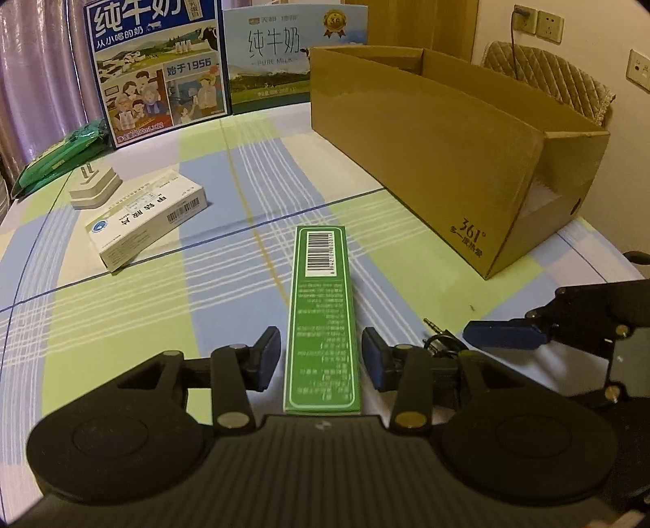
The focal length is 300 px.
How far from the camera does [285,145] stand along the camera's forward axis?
0.389 meters

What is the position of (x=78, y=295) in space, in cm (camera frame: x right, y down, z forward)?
(-22.2, 3.2, 20.8)

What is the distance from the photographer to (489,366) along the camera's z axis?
81 millimetres

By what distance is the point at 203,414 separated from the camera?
5.97 inches

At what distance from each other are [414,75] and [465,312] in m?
0.190

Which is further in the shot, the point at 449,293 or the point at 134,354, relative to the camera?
the point at 449,293

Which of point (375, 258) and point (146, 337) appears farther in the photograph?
point (375, 258)

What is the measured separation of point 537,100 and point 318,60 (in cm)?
28.8

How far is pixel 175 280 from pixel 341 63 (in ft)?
0.926

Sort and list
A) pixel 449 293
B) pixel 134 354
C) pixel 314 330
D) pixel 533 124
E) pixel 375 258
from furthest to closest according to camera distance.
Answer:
1. pixel 533 124
2. pixel 375 258
3. pixel 449 293
4. pixel 134 354
5. pixel 314 330

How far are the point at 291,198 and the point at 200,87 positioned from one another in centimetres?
31.2

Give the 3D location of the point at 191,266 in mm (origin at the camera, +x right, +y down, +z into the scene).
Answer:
(-109, 5, 237)

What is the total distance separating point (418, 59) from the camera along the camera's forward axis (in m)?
0.401

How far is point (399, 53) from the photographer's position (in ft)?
1.258

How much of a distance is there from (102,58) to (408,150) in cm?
47.5

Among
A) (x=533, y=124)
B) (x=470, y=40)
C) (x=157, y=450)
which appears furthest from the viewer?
(x=470, y=40)

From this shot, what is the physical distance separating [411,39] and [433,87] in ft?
2.172

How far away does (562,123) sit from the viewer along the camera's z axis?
0.252 m

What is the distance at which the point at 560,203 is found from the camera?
21.4 centimetres

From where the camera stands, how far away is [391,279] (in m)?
0.227

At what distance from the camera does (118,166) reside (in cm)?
37.0

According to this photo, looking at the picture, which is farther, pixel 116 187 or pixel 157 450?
pixel 116 187

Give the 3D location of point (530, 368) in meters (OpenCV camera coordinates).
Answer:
(0.146, 0.076, 0.167)
